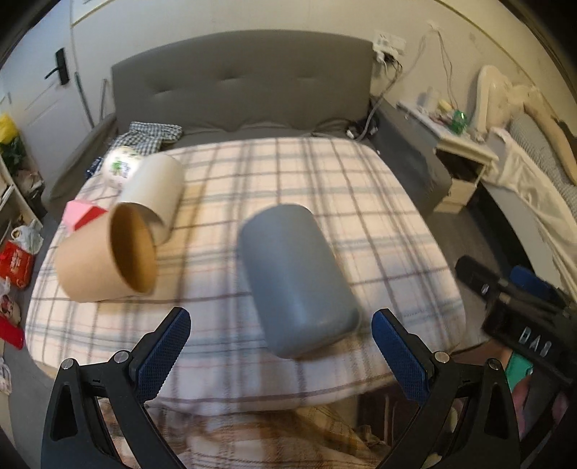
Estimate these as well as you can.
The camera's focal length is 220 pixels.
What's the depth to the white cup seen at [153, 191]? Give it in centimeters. 19.5 centimeters.
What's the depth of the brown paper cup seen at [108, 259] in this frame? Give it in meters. 0.132 meters.
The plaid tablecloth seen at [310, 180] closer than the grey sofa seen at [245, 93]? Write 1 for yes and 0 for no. 1
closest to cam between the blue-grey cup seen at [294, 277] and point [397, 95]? The blue-grey cup seen at [294, 277].
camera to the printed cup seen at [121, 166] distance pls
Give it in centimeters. 23.6 centimeters.
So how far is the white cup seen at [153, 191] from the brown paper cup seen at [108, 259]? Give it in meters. 0.091 meters.
